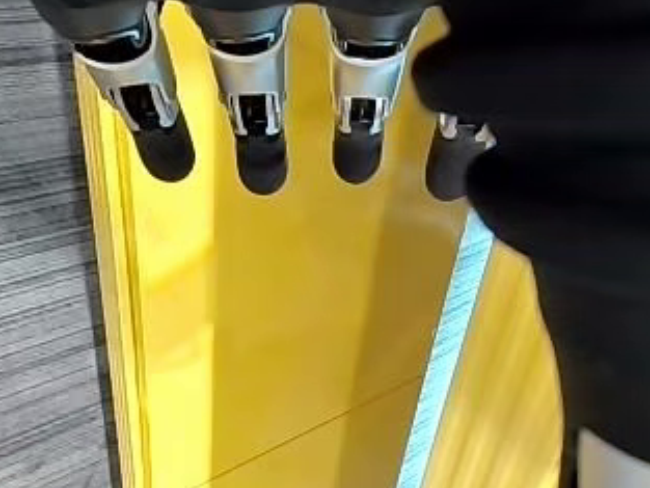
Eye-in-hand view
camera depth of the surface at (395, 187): 30.3 in.
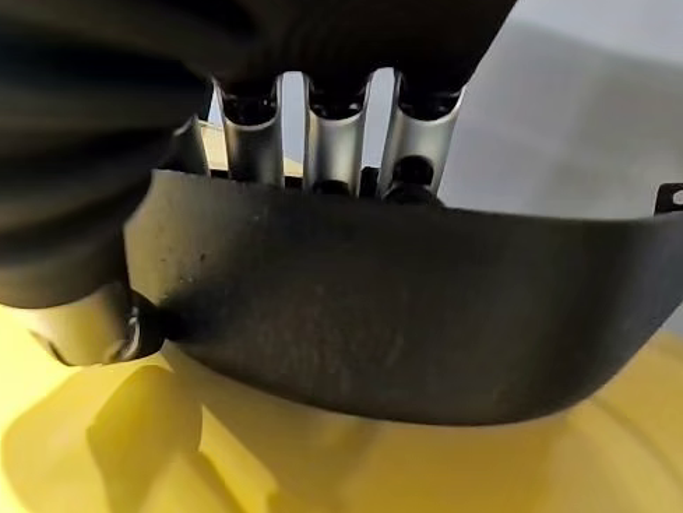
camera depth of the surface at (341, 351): 4.0 in.
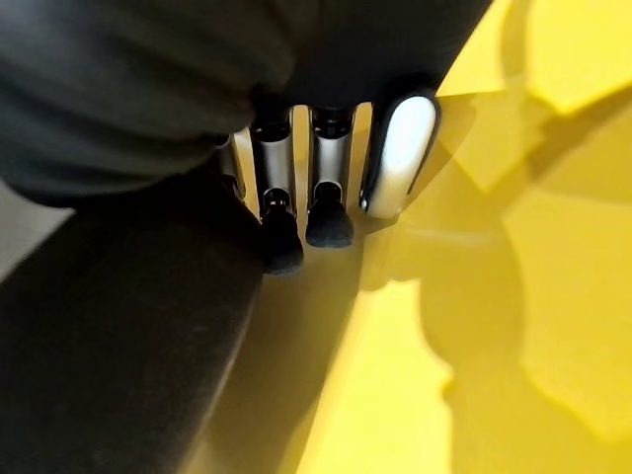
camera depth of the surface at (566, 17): 4.4 in.
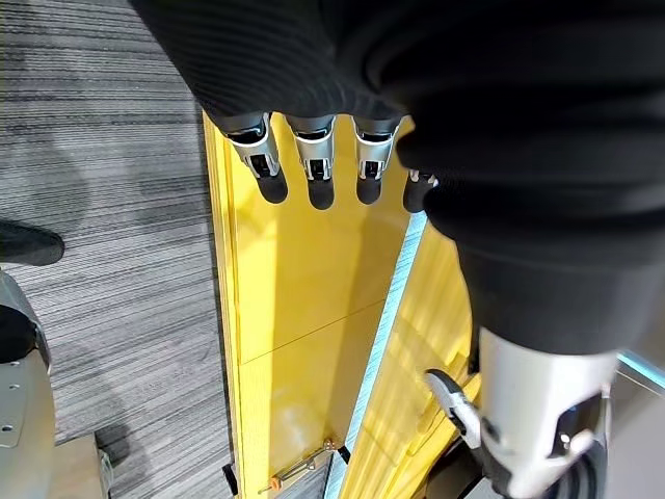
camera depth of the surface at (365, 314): 37.8 in.
